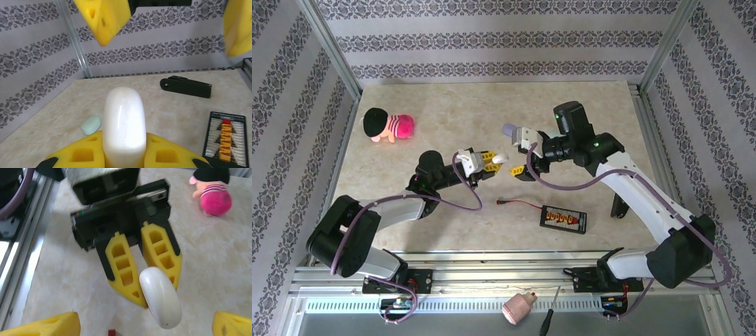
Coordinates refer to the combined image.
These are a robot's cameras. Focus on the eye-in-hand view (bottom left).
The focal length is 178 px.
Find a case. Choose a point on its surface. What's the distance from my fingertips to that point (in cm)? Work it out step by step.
Where the fingertips would meet: pixel (148, 319), depth ≈ 9.4 cm
Case: pixel (161, 297), depth ≈ 12.6 cm
Ahead = object depth - fingertip depth = 12.6 - 9.4 = 3.2 cm
Right of the fingertips ≈ 1.0 cm
Down from the fingertips ≈ -0.3 cm
Straight-line distance = sqrt(ahead^2 + right^2 + down^2) = sqrt(3.2^2 + 1.0^2 + (-0.3)^2) = 3.4 cm
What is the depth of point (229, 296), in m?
0.408
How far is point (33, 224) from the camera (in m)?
0.424
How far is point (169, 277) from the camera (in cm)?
14.7
